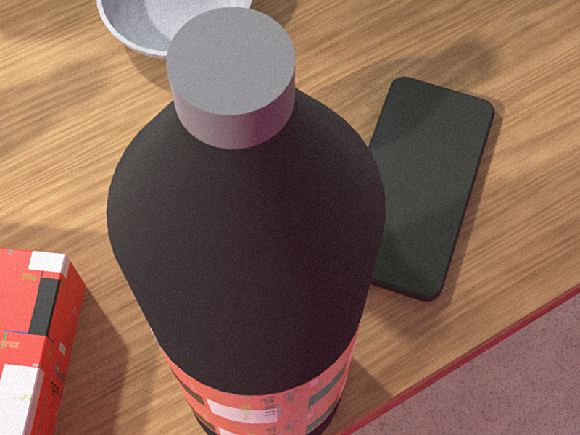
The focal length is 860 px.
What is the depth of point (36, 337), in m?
0.441
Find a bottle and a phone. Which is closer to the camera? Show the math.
Bottle: at (248, 230), depth ≈ 22.9 cm
Phone: at (425, 180), depth ≈ 52.5 cm
Depths: 22.9 < 52.5
Answer: bottle
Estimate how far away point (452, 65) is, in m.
0.569
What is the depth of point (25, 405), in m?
0.426
